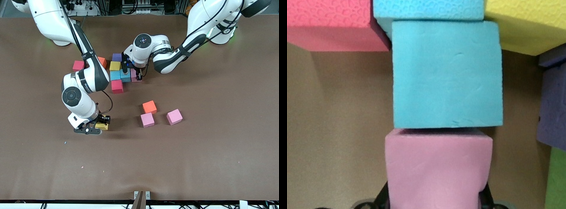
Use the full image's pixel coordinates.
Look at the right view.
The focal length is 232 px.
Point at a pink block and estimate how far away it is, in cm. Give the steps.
Position in the image: (437, 186)
Edge pixels: (388, 188), (483, 188)
Apparent size = 483 - 388 = 95 px
Actual size ≈ 5.4 cm
Depth = focal length · actual size / apparent size = 232 · 5.4 / 95 = 13.2 cm
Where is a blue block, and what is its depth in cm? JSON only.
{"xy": [447, 74], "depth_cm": 12.5}
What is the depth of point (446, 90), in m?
0.12
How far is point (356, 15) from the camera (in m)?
0.12
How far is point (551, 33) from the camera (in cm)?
13.5
